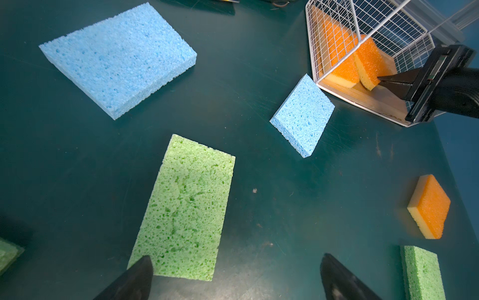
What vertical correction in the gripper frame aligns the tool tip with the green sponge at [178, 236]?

The up/down offset of the green sponge at [178, 236] from the tool axis, in the gripper's frame, is 3.0 cm down.

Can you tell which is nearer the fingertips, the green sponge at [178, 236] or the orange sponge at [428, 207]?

The green sponge, it's closer.

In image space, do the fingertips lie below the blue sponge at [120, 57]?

Yes.

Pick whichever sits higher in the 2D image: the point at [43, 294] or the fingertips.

In the 2D image, the fingertips appear higher than the point at [43, 294].

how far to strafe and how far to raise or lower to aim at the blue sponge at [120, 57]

11.1 cm to the left and 10.0 cm up to line up with the blue sponge at [120, 57].

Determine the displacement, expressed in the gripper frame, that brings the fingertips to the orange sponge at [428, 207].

The hand-frame displacement from the fingertips to the orange sponge at [428, 207] is 37.2 cm to the right, 12.7 cm down and 18.7 cm forward.

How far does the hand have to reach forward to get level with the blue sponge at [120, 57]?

13.0 cm more.

